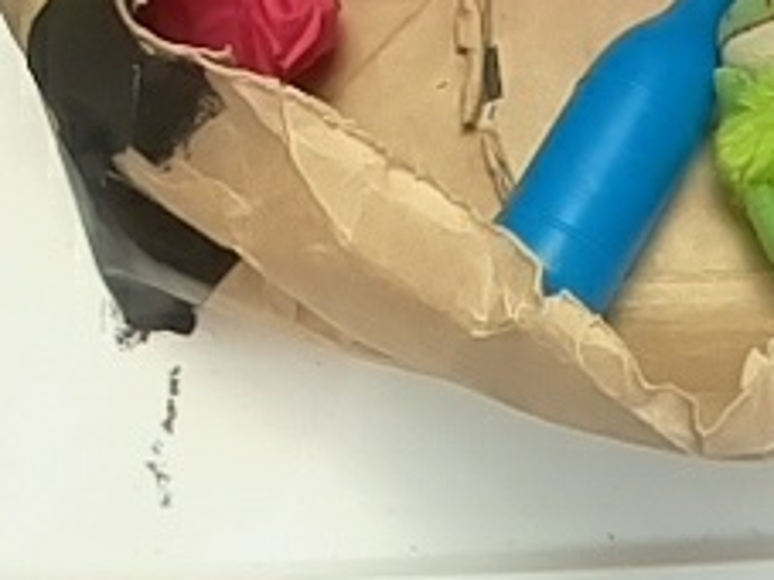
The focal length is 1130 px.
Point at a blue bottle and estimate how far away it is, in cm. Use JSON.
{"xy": [601, 185], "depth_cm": 27.2}
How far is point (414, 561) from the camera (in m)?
0.289
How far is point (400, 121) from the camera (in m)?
0.298
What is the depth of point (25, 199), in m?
0.302
